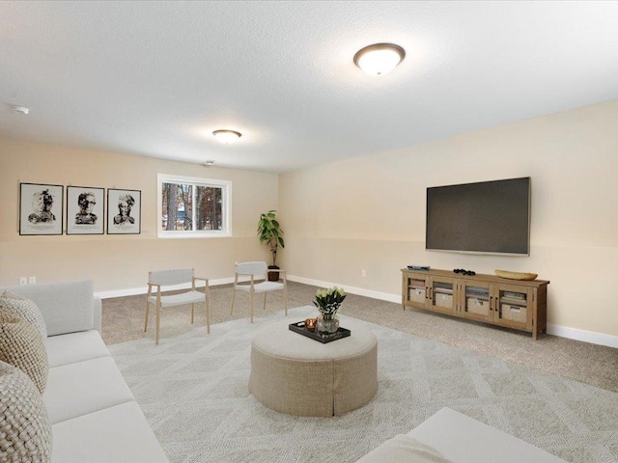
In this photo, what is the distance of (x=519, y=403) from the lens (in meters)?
2.28

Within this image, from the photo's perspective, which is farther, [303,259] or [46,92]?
[303,259]

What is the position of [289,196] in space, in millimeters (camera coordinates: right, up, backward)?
(-465, 828, -7797)

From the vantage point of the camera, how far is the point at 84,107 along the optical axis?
11.8 feet

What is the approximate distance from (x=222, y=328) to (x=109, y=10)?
10.3ft

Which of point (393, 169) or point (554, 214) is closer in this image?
point (554, 214)

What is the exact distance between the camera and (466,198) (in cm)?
447

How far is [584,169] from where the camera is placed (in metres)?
3.61

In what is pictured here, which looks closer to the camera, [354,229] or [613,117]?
[613,117]

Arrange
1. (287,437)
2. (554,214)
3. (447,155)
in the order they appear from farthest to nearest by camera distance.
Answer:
(447,155)
(554,214)
(287,437)

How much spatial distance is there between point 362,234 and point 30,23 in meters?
5.06

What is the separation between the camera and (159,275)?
3.69 m

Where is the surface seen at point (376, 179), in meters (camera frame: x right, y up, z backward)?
(1.18, 0.91, -5.84)

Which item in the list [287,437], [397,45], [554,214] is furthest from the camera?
[554,214]

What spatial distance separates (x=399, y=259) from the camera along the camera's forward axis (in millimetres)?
5438

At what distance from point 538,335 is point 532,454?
3188mm

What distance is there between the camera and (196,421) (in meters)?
2.08

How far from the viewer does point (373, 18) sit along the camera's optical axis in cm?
211

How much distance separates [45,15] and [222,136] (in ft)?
7.85

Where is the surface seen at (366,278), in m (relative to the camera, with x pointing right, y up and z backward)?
(1.04, -0.84, -5.98)

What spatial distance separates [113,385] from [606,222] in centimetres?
456

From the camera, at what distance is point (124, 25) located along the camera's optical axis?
218 centimetres

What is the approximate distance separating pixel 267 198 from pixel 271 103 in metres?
4.49
